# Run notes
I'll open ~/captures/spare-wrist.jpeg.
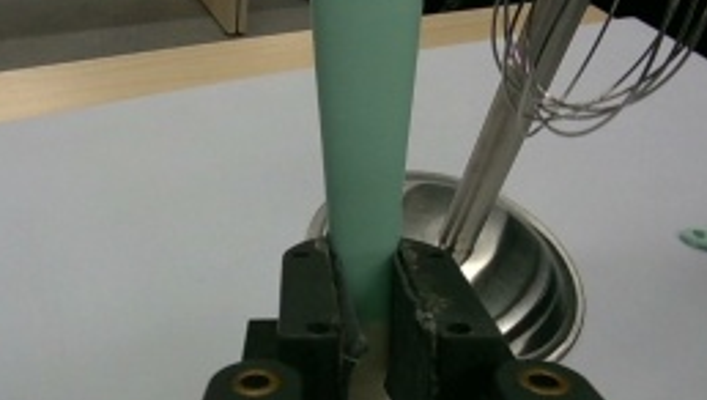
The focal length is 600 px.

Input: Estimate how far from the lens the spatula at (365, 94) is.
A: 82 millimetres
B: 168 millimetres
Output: A
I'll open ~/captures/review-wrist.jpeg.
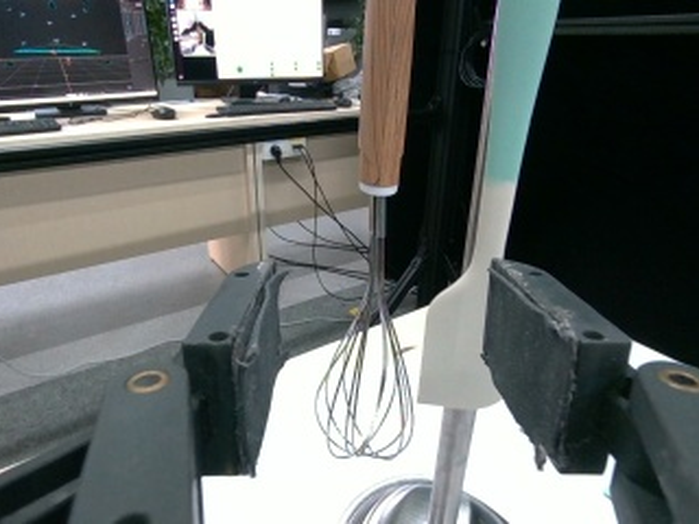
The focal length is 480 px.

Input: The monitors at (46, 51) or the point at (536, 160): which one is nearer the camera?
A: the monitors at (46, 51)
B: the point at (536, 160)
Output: B
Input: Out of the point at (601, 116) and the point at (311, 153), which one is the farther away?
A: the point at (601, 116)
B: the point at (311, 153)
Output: B
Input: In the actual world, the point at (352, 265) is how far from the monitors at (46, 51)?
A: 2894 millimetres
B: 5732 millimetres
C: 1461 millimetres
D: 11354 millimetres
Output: C
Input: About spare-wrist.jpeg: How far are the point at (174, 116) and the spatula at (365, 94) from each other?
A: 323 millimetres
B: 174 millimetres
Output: A
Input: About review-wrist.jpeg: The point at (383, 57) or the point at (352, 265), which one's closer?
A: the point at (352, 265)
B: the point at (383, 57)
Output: B
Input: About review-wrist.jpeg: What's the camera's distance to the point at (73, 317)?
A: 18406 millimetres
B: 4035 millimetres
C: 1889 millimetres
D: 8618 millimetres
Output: C
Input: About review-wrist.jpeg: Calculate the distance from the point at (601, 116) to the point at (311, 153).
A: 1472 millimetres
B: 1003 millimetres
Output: B
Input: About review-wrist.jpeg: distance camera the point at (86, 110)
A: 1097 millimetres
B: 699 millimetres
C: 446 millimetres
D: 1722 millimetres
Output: D
